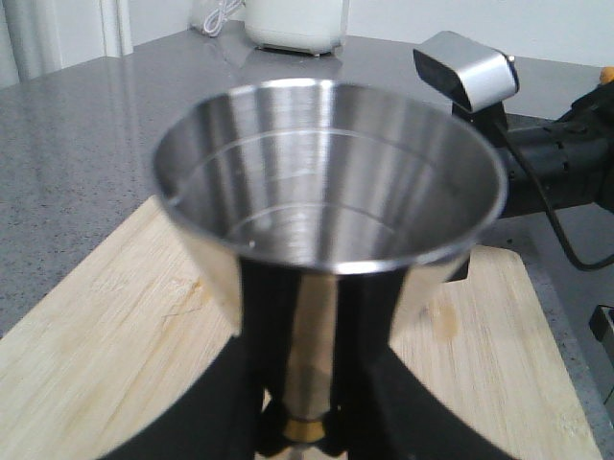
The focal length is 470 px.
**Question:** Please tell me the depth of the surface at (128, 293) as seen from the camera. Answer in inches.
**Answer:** 10.5in

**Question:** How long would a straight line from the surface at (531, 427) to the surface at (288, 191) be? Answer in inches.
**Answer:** 7.1in

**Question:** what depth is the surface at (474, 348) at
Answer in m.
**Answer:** 0.255m

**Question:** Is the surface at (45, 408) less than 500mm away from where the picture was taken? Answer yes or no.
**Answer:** yes

